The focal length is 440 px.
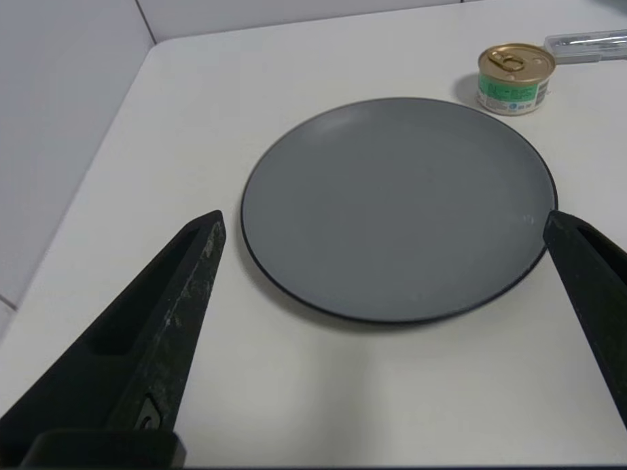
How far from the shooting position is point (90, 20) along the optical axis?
0.454 metres

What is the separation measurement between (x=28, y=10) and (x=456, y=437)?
44.9cm

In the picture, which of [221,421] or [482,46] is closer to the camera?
[221,421]

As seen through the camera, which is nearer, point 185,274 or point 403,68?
point 185,274

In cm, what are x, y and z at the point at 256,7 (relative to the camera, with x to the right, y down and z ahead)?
(-7.1, -28.8, 55.3)

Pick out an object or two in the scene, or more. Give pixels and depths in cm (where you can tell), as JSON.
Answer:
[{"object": "clear plastic case", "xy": [613, 43]}, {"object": "small gold-lidded can", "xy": [515, 79], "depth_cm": 35.4}, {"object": "gray plate", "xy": [399, 208], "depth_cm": 32.3}]

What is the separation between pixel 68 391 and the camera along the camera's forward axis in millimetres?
70

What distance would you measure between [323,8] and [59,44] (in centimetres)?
30.5

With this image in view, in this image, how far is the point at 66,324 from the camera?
1.051 feet

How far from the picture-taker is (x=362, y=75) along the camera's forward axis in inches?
18.04

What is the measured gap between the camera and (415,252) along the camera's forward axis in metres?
0.297

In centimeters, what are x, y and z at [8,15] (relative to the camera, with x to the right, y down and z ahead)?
(-23.4, -16.9, 35.0)

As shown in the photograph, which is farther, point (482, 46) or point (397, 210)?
point (482, 46)

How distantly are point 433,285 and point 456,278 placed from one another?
0.016 meters

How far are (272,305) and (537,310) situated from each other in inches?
6.72

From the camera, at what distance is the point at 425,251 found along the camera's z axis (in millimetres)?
295

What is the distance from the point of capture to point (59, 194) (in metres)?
0.388

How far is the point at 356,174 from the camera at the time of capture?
0.350m
